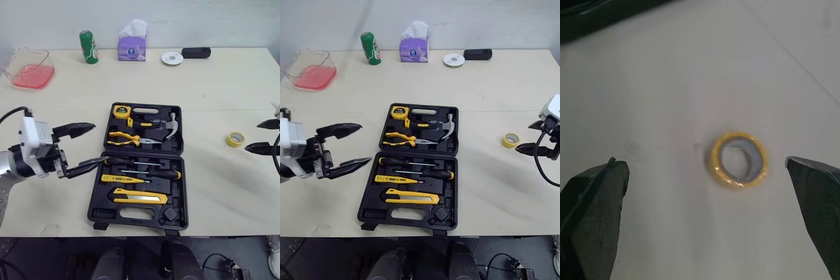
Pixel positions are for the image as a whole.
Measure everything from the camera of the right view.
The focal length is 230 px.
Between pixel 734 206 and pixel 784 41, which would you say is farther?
pixel 784 41

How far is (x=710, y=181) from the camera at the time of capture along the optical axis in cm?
20.0

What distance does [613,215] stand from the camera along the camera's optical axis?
79mm

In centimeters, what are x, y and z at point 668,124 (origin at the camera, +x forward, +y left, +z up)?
(20.9, 2.8, 1.4)

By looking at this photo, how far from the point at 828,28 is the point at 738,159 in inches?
8.89

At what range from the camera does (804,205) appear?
0.088 m

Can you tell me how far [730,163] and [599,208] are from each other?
0.150m

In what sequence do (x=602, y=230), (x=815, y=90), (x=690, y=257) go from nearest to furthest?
(x=602, y=230) → (x=690, y=257) → (x=815, y=90)

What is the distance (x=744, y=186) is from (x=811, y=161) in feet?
0.336

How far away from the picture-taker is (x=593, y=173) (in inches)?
2.89

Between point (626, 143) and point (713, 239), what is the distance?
0.105m

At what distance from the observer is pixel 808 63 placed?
0.275 meters

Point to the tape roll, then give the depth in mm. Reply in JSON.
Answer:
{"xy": [739, 160], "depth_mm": 208}

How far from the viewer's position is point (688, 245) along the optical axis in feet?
0.576

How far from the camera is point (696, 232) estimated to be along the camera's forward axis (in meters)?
0.181

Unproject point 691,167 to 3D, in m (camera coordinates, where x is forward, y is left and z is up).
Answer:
(0.201, 0.008, -0.023)

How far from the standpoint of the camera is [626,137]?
0.197 m

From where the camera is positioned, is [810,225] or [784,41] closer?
[810,225]
